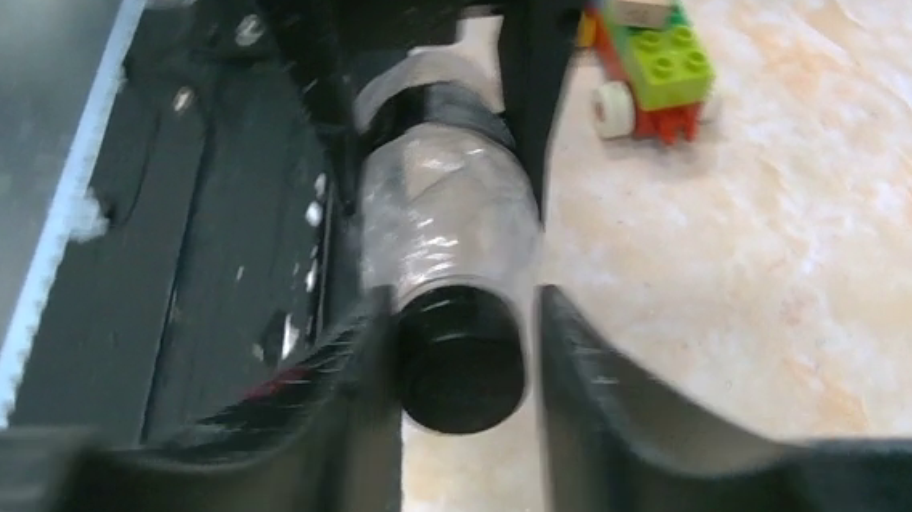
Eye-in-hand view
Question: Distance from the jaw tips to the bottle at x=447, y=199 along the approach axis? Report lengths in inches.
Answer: 1.2 inches more.

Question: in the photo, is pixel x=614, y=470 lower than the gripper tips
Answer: Yes.

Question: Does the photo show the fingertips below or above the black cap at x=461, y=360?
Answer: The fingertips appear above the black cap at x=461, y=360 in the photo.

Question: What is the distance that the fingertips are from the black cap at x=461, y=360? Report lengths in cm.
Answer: My estimate: 1.4 centimetres.

